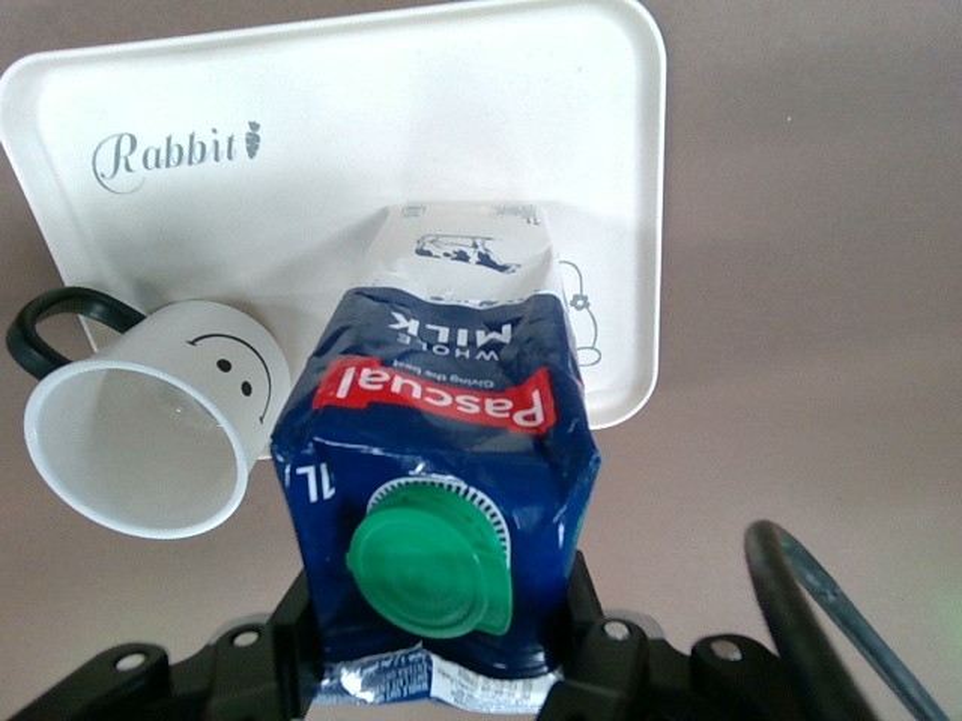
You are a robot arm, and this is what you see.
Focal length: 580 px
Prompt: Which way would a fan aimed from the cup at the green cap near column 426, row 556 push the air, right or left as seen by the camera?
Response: Right.

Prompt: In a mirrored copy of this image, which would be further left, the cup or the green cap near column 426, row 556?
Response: The green cap.

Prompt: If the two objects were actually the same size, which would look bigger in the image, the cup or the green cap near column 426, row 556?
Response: The green cap.

